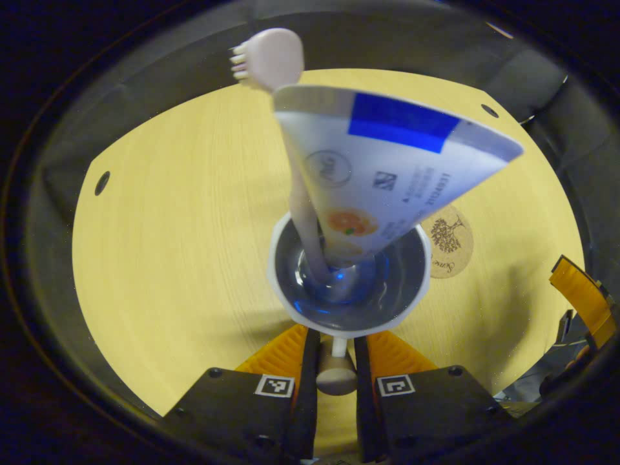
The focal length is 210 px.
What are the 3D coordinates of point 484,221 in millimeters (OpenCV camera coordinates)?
(222, -19, 195)

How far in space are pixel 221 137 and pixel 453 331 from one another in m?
0.39

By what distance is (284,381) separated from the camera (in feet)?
0.22

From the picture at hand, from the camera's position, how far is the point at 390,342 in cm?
9.6

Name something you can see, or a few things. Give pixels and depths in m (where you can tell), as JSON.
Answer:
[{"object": "white toothpaste tube", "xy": [389, 174]}, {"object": "round cork coaster", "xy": [448, 243]}, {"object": "pale toothbrush", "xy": [269, 61]}, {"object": "light wooden table", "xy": [175, 225], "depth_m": 0.206}, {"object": "white cup", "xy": [349, 308]}]

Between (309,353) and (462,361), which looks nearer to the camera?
(309,353)

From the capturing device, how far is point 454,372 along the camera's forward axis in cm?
5.3

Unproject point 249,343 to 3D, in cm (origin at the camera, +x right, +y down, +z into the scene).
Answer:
(-6.4, 12.5, 17.3)

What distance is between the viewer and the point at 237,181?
0.21 metres

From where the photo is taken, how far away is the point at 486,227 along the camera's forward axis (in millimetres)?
193

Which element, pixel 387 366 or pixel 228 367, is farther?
pixel 228 367

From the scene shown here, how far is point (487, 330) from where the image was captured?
0.16 metres

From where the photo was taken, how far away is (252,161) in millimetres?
213

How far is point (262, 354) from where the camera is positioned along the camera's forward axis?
0.306 ft

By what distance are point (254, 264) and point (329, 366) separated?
0.433ft

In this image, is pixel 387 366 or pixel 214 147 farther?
pixel 214 147

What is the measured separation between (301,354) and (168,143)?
0.34m

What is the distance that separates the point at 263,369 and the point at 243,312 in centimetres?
11.2
